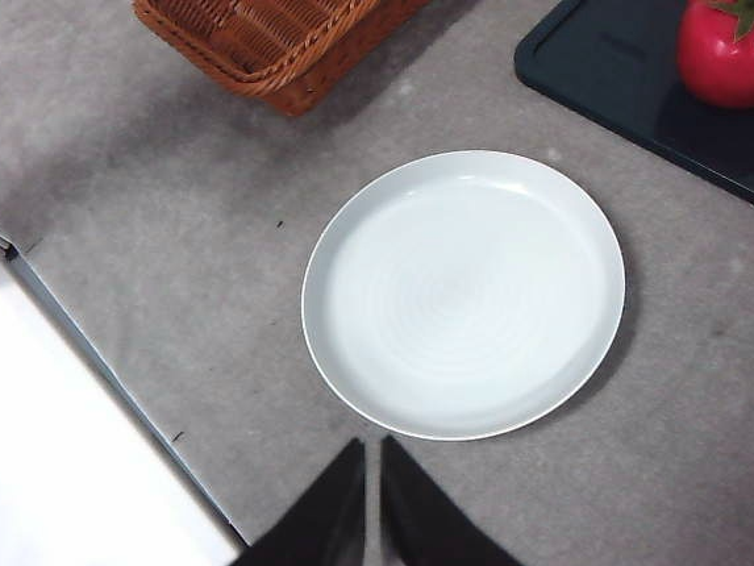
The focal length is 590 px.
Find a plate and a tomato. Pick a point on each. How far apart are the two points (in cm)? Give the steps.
Plate: pixel (466, 292), depth ≈ 35.4 cm
Tomato: pixel (730, 49), depth ≈ 31.6 cm
Difference in the image plane ≈ 18.6 cm
Depth difference = 35.4 - 31.6 = 3.8 cm
Distance = sqrt(difference in the image plane^2 + depth difference^2) = sqrt(18.6^2 + 3.8^2) = 19.0 cm
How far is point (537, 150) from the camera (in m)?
0.386
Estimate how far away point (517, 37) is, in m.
0.429
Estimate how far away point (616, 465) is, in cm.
29.9
